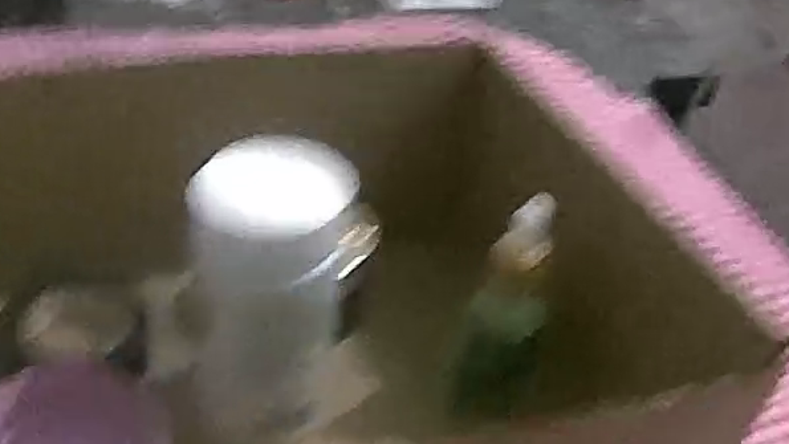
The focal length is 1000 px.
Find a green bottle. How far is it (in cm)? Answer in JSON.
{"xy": [503, 329], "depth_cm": 36.8}
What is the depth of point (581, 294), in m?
0.39
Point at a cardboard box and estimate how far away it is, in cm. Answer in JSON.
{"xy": [607, 182], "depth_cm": 36.7}
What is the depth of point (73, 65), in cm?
37.5
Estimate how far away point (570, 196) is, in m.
0.39
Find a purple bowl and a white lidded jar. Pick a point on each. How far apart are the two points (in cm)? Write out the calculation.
Purple bowl: pixel (65, 440), depth ≈ 35.5 cm
White lidded jar: pixel (263, 289), depth ≈ 32.0 cm
Difference across the image ≈ 9.6 cm
Depth difference = 35.5 − 32.0 = 3.5 cm
Distance = √(difference across the image² + depth difference²) = √(9.6² + 3.5²) = 10.2 cm
